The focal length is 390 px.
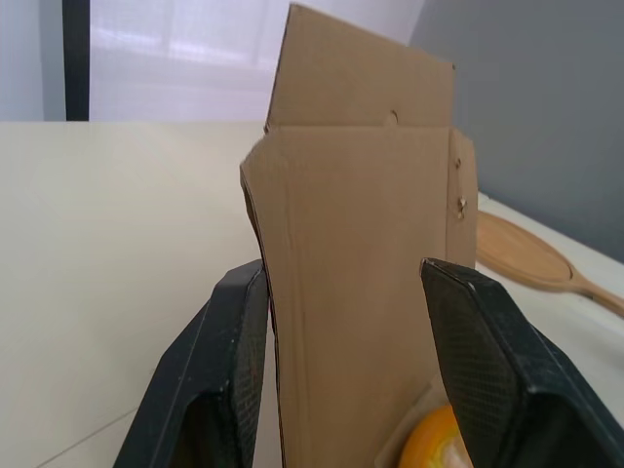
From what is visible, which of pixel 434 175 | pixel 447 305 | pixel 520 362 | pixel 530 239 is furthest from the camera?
pixel 530 239

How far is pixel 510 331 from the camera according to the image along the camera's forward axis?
2.53 inches

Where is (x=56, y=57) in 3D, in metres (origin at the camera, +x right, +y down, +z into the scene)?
(-0.432, -0.298, 0.631)

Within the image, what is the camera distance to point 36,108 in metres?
0.649

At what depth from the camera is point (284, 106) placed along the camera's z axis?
10.8 cm

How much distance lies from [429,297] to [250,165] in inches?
2.23

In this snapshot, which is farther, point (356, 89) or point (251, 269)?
point (356, 89)

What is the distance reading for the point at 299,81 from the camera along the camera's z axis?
11.2 cm

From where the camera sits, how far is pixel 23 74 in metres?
0.614

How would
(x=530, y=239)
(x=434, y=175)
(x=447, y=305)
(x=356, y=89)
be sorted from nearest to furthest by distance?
(x=447, y=305) < (x=356, y=89) < (x=434, y=175) < (x=530, y=239)

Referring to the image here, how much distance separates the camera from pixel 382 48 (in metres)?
0.155

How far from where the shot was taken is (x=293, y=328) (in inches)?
4.28

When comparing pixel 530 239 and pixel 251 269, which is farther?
pixel 530 239

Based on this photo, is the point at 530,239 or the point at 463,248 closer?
the point at 463,248

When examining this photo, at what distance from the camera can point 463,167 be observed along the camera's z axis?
272 millimetres

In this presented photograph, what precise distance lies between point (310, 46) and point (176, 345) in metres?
0.092

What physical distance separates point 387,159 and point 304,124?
63mm

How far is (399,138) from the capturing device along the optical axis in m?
0.178

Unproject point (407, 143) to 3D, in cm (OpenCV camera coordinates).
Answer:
(4.6, -4.4, 18.7)

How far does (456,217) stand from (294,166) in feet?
0.614

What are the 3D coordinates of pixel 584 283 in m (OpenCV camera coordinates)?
(0.376, 0.068, 0.525)

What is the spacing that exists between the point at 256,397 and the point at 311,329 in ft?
0.148

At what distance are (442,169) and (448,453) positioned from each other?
0.161 metres
